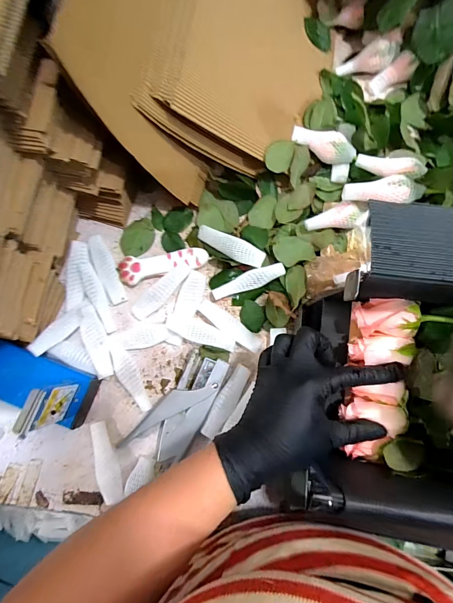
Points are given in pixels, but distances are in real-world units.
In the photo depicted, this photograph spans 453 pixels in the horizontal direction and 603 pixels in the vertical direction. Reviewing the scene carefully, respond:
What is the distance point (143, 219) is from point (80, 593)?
1.242ft

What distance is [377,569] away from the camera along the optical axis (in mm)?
267

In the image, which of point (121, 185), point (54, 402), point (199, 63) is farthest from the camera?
point (121, 185)

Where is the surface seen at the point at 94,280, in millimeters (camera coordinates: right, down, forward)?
(-163, -25, 419)

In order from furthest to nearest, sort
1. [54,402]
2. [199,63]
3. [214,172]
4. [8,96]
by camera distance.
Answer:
[214,172] > [199,63] > [54,402] > [8,96]

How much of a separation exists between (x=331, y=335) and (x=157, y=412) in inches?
8.21

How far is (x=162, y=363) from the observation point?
41.7cm

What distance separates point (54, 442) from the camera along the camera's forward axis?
0.401 meters

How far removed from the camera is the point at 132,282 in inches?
16.61

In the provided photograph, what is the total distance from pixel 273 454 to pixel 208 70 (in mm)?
385

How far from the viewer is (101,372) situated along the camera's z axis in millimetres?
398

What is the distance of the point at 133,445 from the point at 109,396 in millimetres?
65

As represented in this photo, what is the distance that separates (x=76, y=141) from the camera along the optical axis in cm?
34.0

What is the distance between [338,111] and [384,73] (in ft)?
0.249

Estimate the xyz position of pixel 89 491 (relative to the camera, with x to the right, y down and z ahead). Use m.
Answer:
(-0.159, 0.220, 0.387)

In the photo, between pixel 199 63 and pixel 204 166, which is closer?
pixel 199 63

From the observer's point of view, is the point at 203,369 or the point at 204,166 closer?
the point at 203,369

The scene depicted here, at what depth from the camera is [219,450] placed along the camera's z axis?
0.848ft

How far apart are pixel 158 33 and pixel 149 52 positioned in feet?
0.073

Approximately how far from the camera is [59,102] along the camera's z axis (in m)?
0.319

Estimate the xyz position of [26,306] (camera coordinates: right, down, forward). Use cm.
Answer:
(-21.3, 0.6, 36.0)

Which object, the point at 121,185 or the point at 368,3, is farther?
the point at 368,3

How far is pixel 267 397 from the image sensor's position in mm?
290
